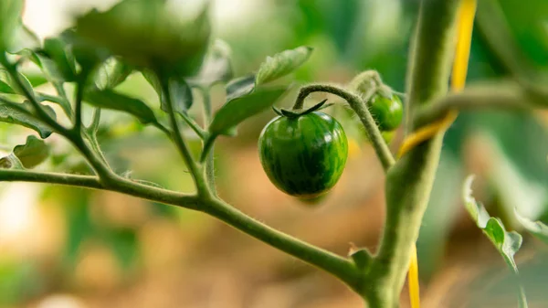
> How long do you think the tomato calyx @ [301, 111] is?
The overall length of the tomato calyx @ [301, 111] works out to 2.2 cm.
> How wide is the small green tomato @ [386, 111], for grasping purposes?
A gripper closing on the small green tomato @ [386, 111] needs an opening of about 1.5 cm.
> Checking: how far is the green plant stem @ [285, 241] from the green tomato @ [303, 154]?
The distance separating the green plant stem @ [285, 241] and the green tomato @ [303, 154] is roughly 4.0 cm.
> Estimate the camera's range to the green tomato @ [303, 154].
The green tomato @ [303, 154] lies at roughly 31.7 cm from the camera.
> Is the small green tomato @ [386, 111] nearer the camera than the green plant stem @ [285, 241], or is it the reverse?
Comparing how far the small green tomato @ [386, 111] and the green plant stem @ [285, 241] are from the camera, the nearer is the green plant stem.
